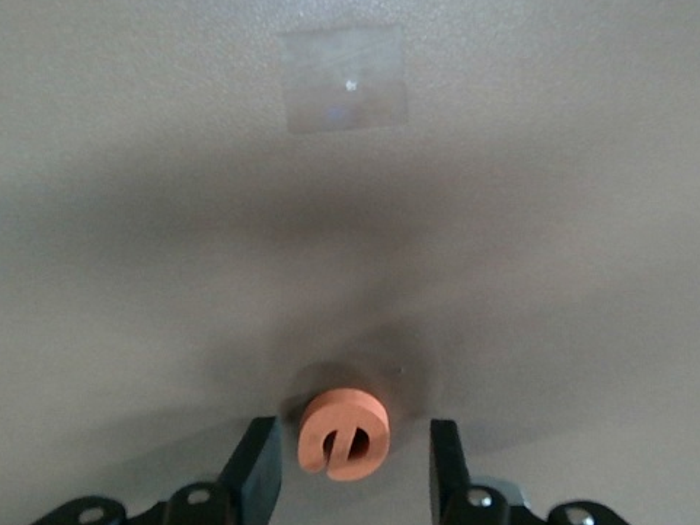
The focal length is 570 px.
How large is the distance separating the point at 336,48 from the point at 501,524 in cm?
11.0

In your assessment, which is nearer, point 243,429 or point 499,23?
point 499,23

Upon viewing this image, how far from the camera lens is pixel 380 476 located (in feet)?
0.548

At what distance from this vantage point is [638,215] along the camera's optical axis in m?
0.144

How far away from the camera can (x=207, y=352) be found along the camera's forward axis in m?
0.157

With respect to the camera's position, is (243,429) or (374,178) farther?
(243,429)

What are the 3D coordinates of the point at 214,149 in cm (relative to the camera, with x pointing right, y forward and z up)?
(-3.3, 14.1, 2.8)

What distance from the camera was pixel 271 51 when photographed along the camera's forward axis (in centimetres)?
13.5

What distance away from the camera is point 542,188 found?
142mm

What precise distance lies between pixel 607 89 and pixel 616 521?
0.325 feet

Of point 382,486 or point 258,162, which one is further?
point 382,486

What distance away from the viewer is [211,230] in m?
0.147

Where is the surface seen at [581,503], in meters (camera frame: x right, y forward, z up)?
(0.045, 0.108, -0.048)

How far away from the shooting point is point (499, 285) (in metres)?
0.150

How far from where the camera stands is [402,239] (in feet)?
0.482

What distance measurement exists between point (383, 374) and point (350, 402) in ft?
0.040

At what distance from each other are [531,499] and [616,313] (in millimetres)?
63

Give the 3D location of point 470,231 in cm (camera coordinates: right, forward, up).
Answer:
(3.2, 14.6, 0.8)

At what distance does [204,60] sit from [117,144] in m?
0.030

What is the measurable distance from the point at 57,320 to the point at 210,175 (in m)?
0.057

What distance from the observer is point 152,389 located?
0.160 metres
